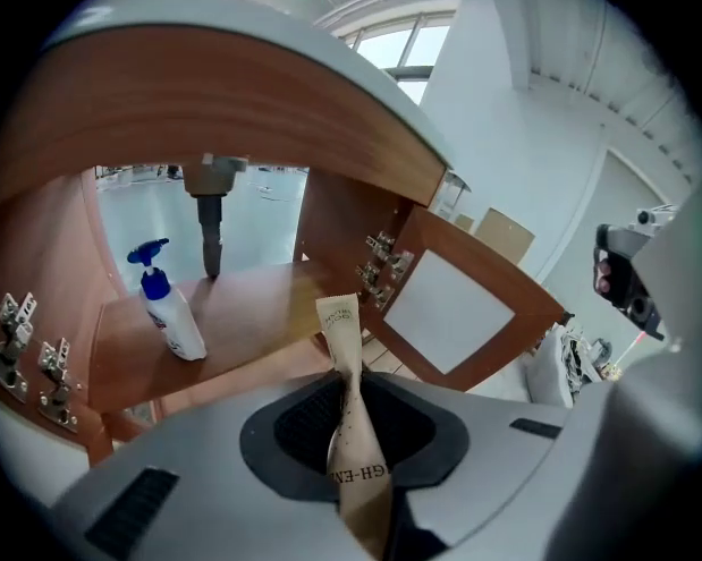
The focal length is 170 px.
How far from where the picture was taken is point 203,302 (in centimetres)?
26.8

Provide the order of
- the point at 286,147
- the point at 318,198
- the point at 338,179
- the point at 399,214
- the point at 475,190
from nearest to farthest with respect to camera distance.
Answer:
the point at 286,147 → the point at 399,214 → the point at 338,179 → the point at 318,198 → the point at 475,190

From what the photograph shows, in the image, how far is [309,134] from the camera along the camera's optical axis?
9.4cm

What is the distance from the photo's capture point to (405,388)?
0.077m

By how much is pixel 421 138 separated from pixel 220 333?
39.5 centimetres

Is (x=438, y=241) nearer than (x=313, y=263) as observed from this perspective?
Yes

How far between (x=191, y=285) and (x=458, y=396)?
1.482 ft

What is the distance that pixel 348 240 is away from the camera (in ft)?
1.345

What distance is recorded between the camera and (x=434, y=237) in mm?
249

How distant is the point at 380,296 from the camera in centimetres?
34.9

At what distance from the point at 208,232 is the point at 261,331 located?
0.190 m

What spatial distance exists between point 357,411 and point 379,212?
0.336m

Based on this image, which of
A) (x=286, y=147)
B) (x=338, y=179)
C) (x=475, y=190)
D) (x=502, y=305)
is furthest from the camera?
(x=475, y=190)

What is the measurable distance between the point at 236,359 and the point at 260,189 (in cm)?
206.0

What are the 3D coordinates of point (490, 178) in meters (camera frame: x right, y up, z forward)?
(1.595, 1.184, 1.496)

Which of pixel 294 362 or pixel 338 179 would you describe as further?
pixel 294 362

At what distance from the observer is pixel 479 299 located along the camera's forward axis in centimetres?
22.2

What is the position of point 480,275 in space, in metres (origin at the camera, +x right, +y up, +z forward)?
(0.186, 0.008, 0.215)

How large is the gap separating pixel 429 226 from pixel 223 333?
37.6 centimetres

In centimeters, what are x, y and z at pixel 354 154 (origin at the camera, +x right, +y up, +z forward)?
(0.3, 10.5, 12.6)

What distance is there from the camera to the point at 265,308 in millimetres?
312

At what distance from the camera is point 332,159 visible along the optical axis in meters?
0.117
